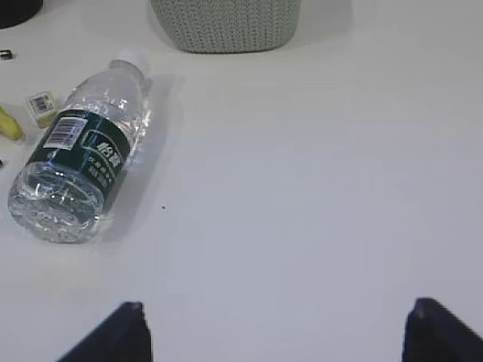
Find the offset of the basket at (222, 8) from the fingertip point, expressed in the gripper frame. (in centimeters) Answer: 3.8 left; 3.0 up; 40.8 forward
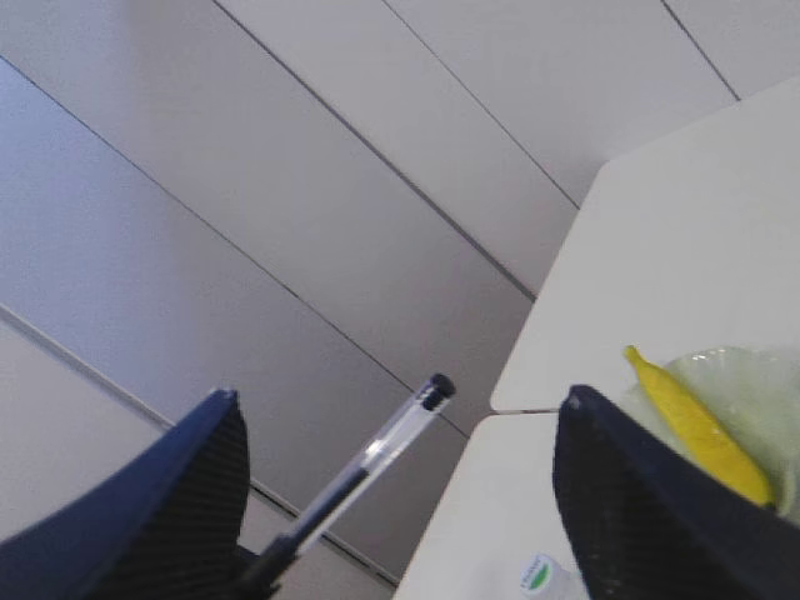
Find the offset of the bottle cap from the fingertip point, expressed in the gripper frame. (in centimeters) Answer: 10.3 right; 30.8 down; 21.2 forward
